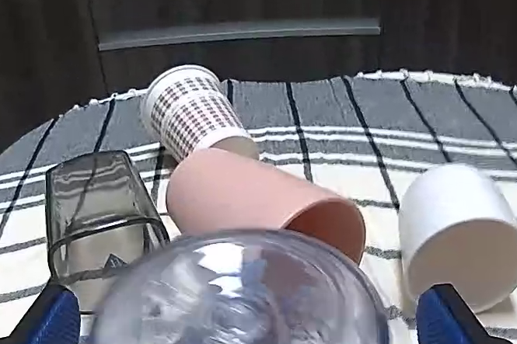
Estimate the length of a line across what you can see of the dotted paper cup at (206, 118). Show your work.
Real span ~ 6.0 cm
Opposite edges: (163, 144), (230, 104)
Span in pixels = sqrt((230 - 163)**2 + (144 - 104)**2) = 78 px
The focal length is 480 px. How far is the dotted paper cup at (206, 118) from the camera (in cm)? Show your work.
Depth = focal length * real span / span in pixels = 480 * 6.0 / 78 = 36.9 cm
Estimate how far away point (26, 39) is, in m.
0.966
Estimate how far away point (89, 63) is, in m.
0.998
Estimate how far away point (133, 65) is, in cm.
99.8
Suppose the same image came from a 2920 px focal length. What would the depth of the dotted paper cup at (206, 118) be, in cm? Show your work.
Depth = focal length * real span / span in pixels = 2920 * 6.0 / 78 = 224.6 cm
